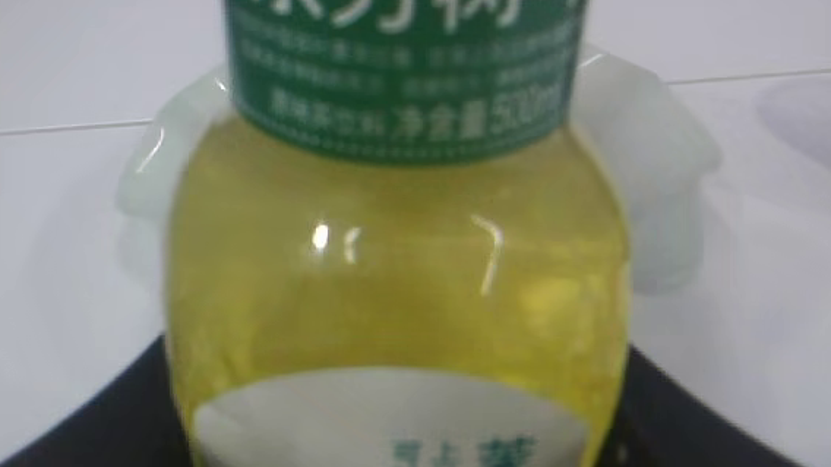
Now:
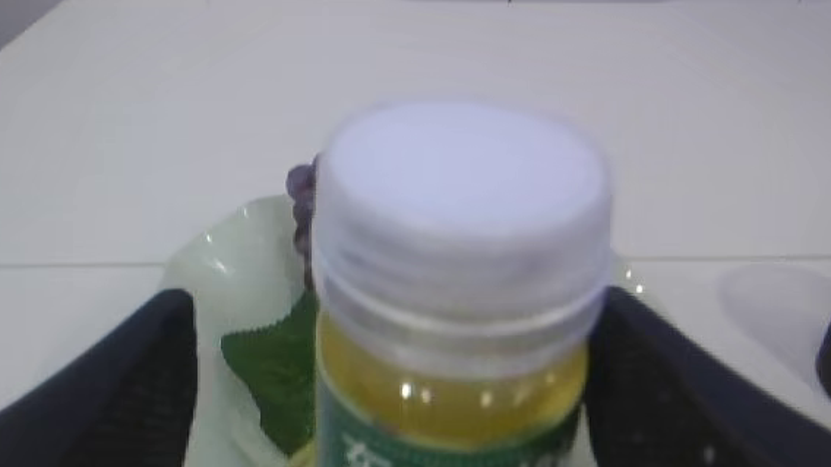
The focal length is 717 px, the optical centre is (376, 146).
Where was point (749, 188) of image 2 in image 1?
[789, 7]
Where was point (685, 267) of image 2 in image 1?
[721, 86]
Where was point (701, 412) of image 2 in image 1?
on the gripper
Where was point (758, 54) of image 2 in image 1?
out of view
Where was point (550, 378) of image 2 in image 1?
moved
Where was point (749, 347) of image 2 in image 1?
[792, 156]
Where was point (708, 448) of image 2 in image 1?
on the gripper
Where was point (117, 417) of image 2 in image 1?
on the gripper
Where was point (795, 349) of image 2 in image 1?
out of view
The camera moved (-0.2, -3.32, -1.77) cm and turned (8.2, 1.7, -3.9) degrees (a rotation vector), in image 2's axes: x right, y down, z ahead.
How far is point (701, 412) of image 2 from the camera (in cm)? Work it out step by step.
Match in image 1: it moves with the camera, so can't triangulate
Estimated depth: about 8.1 cm
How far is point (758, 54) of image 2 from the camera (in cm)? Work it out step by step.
Match in image 1: out of view, so can't triangulate
Estimated depth: about 77.7 cm
